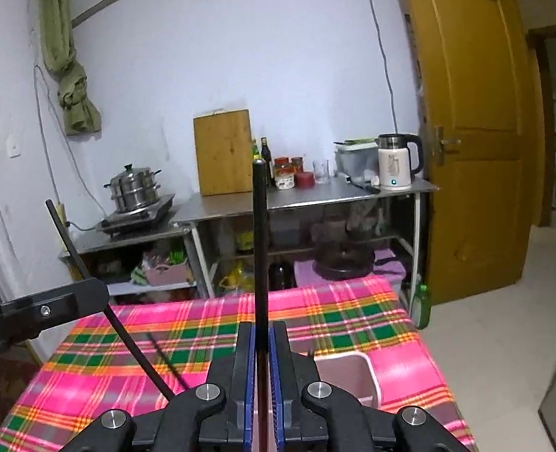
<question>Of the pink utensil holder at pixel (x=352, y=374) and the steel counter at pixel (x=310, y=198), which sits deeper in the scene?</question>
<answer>the steel counter</answer>
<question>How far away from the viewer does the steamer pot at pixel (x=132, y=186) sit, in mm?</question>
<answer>1352 millimeters</answer>
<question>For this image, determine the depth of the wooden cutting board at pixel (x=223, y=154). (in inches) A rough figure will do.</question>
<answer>63 inches</answer>
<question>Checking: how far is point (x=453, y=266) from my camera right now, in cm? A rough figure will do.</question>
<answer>148 centimeters</answer>
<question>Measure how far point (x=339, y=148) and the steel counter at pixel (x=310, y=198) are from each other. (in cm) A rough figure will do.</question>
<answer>38 centimeters</answer>
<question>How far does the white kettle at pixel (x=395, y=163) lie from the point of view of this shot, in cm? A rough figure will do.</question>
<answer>121 centimeters</answer>
